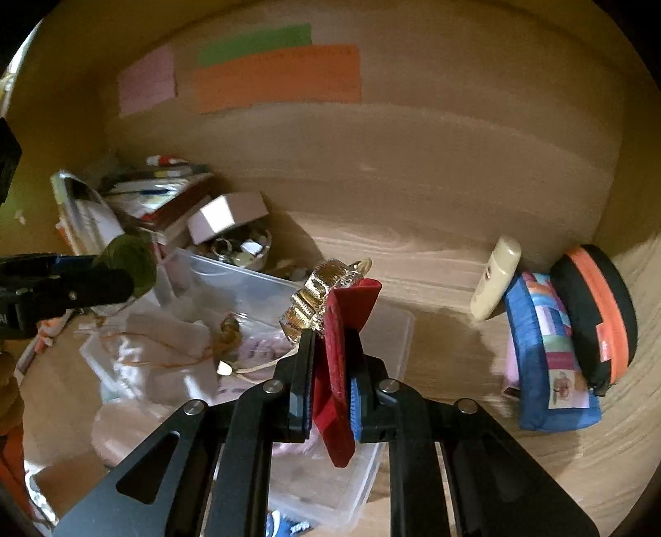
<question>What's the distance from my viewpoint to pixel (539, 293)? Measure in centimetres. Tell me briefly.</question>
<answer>19.1 cm or so.</answer>
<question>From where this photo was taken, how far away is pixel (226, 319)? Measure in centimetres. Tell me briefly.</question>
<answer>Estimated at 24.6 cm.</answer>
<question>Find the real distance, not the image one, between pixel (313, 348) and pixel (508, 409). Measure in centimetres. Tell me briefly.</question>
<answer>They're about 21.7 cm apart.</answer>
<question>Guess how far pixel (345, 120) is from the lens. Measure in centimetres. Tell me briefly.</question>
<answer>21.4 cm or so.</answer>
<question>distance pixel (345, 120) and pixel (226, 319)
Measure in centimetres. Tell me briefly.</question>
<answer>23.0 cm</answer>
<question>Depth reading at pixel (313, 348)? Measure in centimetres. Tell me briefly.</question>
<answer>It's 9.8 cm away.</answer>
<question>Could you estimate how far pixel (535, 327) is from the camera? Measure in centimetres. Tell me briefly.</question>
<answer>Depth: 17.1 cm.</answer>
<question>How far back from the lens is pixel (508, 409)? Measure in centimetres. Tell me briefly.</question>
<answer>Its depth is about 17.2 cm.</answer>
